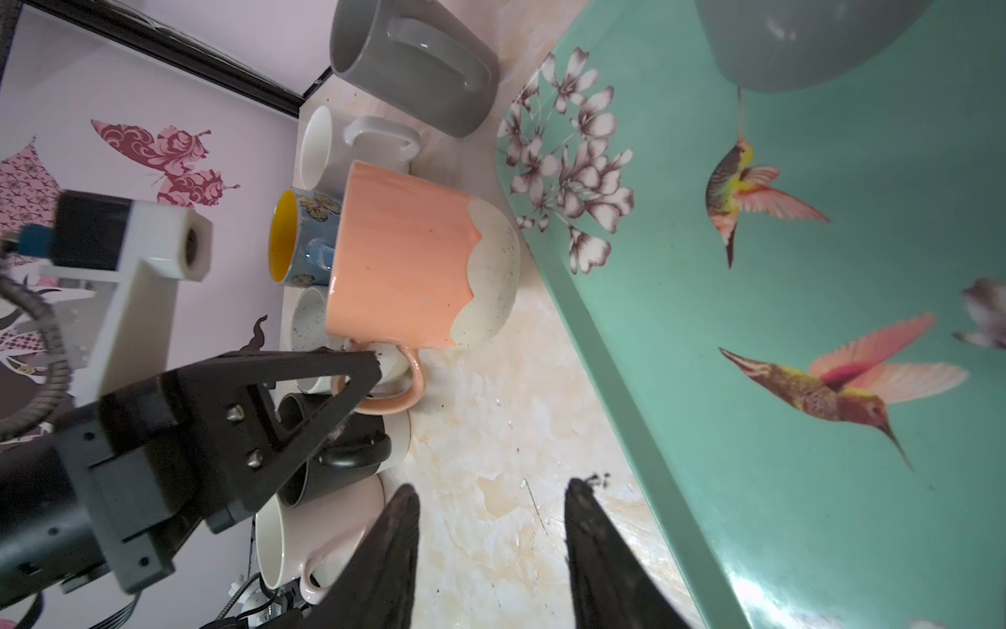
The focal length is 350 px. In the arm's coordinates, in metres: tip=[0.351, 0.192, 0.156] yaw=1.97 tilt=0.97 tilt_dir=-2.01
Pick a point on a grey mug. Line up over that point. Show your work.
Grey mug: pixel (403, 49)
Going straight down, the gripper lands at: (661, 435)
Error right in the image ~ -0.112 m
Error up in the image ~ 0.235 m
Image right, in the arm's axes = (cos(yaw), sin(yaw)) = (cos(1.97), sin(1.97)) = (-0.389, 0.921)
Image up, in the arm's axes = (-sin(yaw), cos(yaw)) = (-0.921, -0.389)
Move = error right * image right + error up * image up = -0.112 * (-0.389, 0.921) + 0.235 * (-0.921, -0.389) = (-0.173, -0.195) m
New position = tip + move = (0.351, 0.192) + (-0.173, -0.195) = (0.178, -0.003) m
Distance to move = sqrt((-0.173)**2 + (-0.195)**2) = 0.261 m
Lined up before the move (within 0.02 m)? 0.261 >= 0.02, so no
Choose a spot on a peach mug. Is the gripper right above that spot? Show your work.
Peach mug: pixel (427, 247)
Going straight down, the gripper lands at: (661, 435)
Error right in the image ~ -0.054 m
Error up in the image ~ 0.083 m
Image right, in the arm's axes = (cos(yaw), sin(yaw)) = (cos(1.97), sin(1.97)) = (-0.389, 0.921)
Image up, in the arm's axes = (-sin(yaw), cos(yaw)) = (-0.921, -0.389)
Move = error right * image right + error up * image up = -0.054 * (-0.389, 0.921) + 0.083 * (-0.921, -0.389) = (-0.055, -0.082) m
New position = tip + move = (0.351, 0.192) + (-0.055, -0.082) = (0.296, 0.110) m
Distance to move = sqrt((-0.055)**2 + (-0.082)**2) = 0.099 m
Lined up (within 0.02 m)? 0.099 >= 0.02, so no
